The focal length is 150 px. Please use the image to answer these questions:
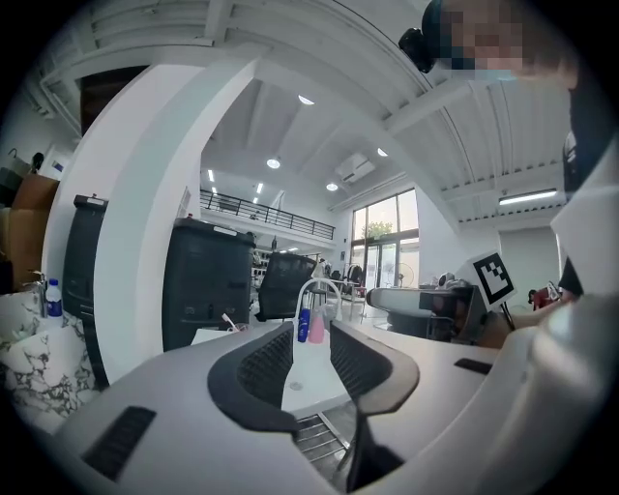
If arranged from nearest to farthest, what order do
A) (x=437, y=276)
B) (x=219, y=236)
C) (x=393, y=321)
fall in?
(x=393, y=321) < (x=219, y=236) < (x=437, y=276)

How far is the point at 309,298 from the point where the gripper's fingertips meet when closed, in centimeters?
371.3

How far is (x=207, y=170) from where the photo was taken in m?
4.778

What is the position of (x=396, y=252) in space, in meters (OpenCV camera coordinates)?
(3.125, 0.163, 4.852)

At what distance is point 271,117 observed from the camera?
3649mm

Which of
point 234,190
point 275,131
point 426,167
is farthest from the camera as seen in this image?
point 234,190

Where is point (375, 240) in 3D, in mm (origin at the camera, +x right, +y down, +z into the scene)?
(2696, -333, 5677)

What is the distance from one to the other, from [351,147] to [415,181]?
359.4 centimetres

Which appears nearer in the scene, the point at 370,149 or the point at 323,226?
the point at 370,149

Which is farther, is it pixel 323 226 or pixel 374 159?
pixel 323 226

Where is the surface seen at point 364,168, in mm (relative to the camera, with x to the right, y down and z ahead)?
(2078, -3064, 5008)

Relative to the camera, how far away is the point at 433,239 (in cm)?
357.1

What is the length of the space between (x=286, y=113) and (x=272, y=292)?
509.7 centimetres

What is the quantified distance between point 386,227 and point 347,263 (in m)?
2.358

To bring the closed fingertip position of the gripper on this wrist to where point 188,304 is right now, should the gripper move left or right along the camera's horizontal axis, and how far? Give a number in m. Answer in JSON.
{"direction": "left", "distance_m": 0.636}

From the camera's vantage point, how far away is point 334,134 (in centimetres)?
402.2

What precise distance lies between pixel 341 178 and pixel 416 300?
6394 millimetres

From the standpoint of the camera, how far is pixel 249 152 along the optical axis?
503.1cm

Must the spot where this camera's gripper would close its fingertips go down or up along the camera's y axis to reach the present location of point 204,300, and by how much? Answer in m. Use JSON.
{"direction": "down", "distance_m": 0.226}

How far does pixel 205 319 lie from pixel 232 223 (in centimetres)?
512.4

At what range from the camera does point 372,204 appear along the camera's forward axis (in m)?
6.018

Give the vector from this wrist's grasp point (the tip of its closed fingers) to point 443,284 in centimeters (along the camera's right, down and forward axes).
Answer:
(19.4, 0.2, 6.2)

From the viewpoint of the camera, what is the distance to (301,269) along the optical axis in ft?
4.290

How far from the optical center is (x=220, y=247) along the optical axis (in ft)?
2.449

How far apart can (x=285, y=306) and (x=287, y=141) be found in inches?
216.25

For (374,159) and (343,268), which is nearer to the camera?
(374,159)

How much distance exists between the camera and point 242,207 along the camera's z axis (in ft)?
18.632
